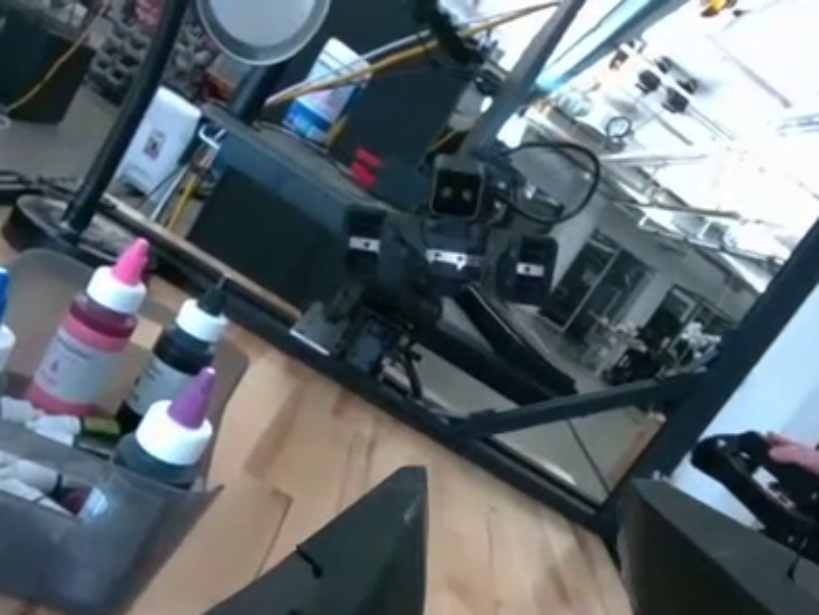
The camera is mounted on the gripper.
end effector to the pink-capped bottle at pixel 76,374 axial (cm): 15
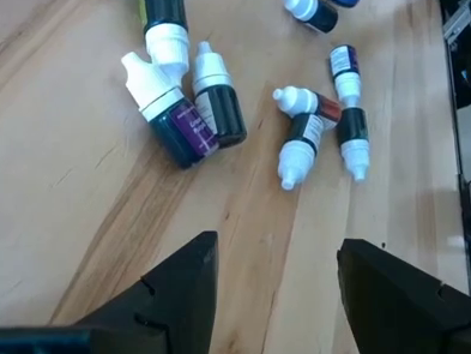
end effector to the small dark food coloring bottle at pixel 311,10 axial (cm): 12
